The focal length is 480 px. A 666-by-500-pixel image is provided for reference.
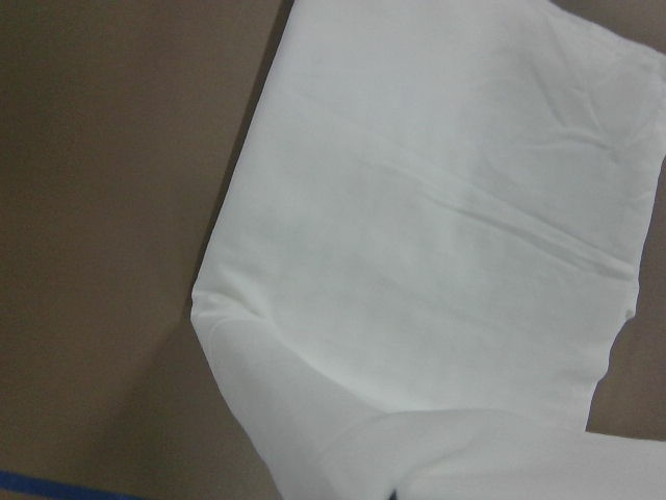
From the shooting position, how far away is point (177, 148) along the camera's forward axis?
29.0cm

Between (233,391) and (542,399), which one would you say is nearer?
(233,391)

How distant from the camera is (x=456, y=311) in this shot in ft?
1.158

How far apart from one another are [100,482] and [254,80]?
26.1cm

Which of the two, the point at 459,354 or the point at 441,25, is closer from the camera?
the point at 441,25

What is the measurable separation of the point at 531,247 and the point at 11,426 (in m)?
0.361

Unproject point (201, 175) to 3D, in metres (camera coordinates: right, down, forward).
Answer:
(-0.081, -0.047, 0.295)

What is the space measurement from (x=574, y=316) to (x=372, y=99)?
0.770ft

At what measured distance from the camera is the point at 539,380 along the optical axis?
0.380 metres

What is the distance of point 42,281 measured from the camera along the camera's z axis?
27.3cm

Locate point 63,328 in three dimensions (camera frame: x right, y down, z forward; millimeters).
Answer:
(-155, 44, 278)

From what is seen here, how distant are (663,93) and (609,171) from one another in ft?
0.273

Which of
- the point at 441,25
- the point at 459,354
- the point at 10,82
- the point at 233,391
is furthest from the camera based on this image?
the point at 459,354

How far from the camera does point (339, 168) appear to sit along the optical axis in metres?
0.318

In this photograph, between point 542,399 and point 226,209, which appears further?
point 542,399

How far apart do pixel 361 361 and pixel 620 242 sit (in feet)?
0.780

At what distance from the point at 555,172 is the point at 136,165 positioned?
297 millimetres

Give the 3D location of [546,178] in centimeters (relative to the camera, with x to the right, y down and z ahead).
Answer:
(16.2, -5.6, 36.7)

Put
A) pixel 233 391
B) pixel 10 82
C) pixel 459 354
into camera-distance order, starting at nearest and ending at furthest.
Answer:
pixel 233 391, pixel 10 82, pixel 459 354

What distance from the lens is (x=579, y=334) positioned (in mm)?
388

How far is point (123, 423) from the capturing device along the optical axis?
0.955ft

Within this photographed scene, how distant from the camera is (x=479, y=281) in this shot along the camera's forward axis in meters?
0.357

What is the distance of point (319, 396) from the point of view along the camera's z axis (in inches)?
6.68
